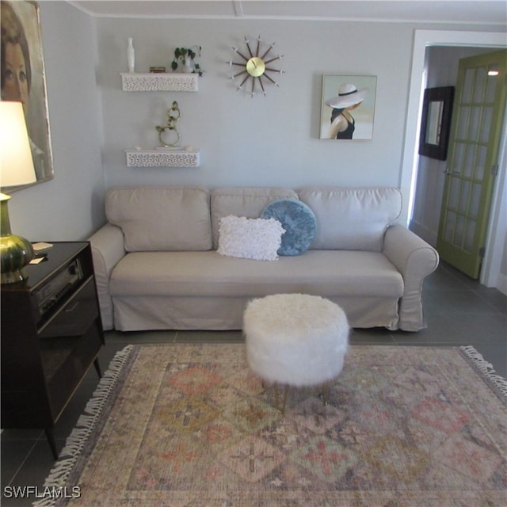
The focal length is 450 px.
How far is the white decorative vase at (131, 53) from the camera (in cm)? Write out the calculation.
Edge pixels: (131, 37), (130, 72)
True size: about 27.5 cm
Size in pixels = sqrt((131 - 130)^2 + (72 - 37)^2) = 35 px
Depth = focal length * true size / size in pixels = 450 * 27.5 / 35 = 353.6 cm
